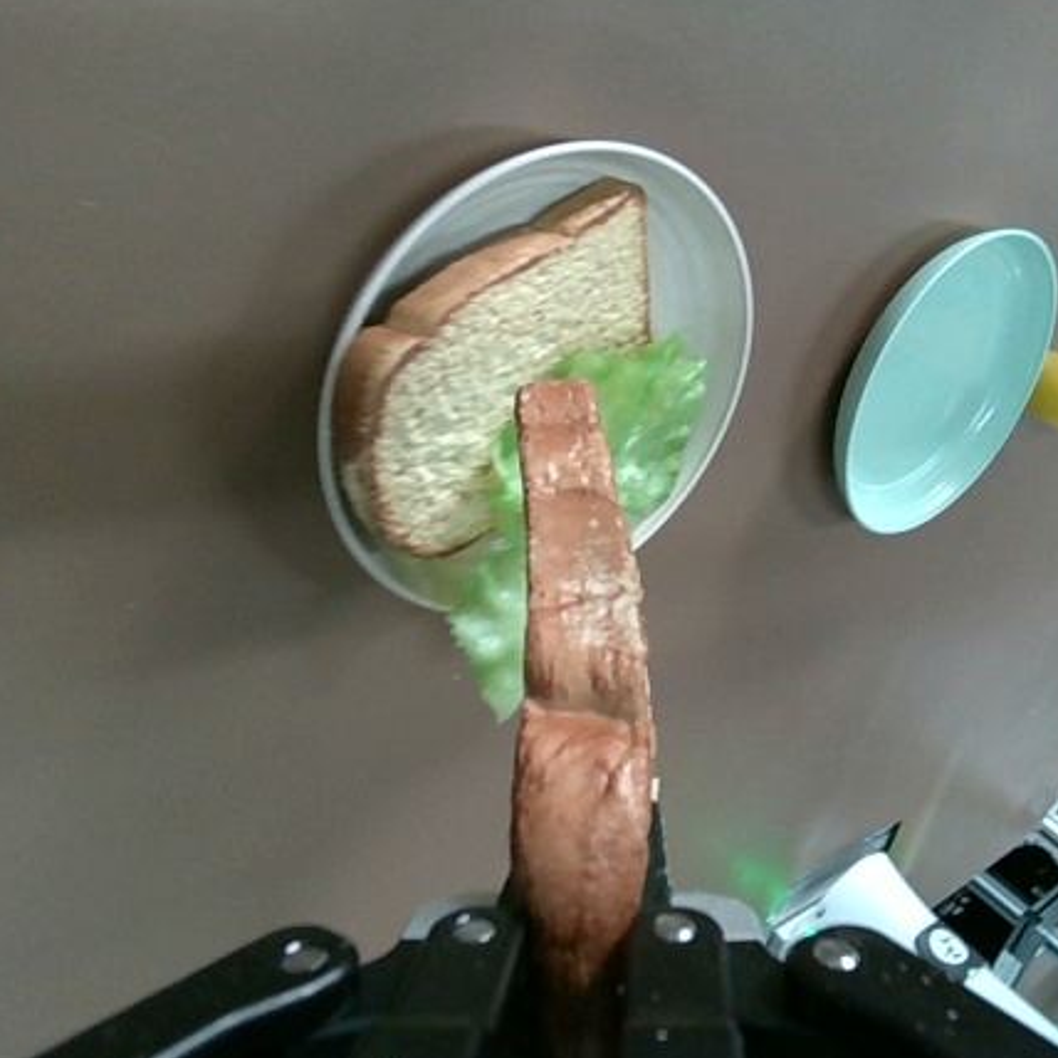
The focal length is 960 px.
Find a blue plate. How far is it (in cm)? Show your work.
Pixel: (947, 369)
Edge pixels: (853, 513), (1037, 237)
Span in pixels = sqrt((1037 - 853)^2 + (513 - 237)^2) = 332 px
Physical span ≈ 19.1 cm
Distance from the camera = focal length * physical span / span in pixels = 960 * 19.1 / 332 = 55.2 cm
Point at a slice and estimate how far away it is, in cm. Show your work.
Pixel: (426, 389)
Edge pixels: (359, 508), (632, 184)
Span in pixels = sqrt((632 - 359)^2 + (508 - 184)^2) = 424 px
Physical span ≈ 14.8 cm
Distance from the camera = focal length * physical span / span in pixels = 960 * 14.8 / 424 = 33.5 cm
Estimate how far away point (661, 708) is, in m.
0.577
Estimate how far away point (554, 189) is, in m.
0.333
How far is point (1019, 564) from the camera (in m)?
0.866
